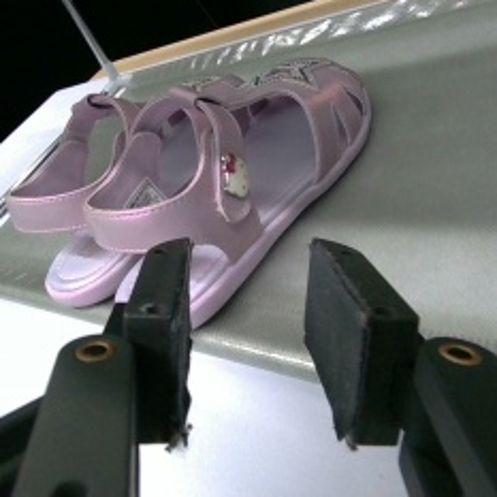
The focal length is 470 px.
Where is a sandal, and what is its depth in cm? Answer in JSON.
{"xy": [259, 171], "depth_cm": 24.3}
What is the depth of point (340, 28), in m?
0.32
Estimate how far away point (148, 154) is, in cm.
21.6
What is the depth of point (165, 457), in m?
0.17
